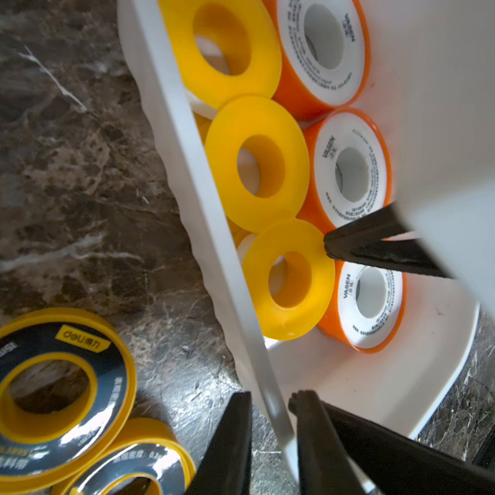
To grab the orange spool located at (x=327, y=62) from the side while staying clear of the ringed yellow spool located at (x=233, y=23), approach from its left or right side, camera's view?
right
Which way would you flick the orange spool located at (x=327, y=62), left or right from the camera's view, to shrink its gap to the ringed yellow spool located at (x=233, y=23)?
left
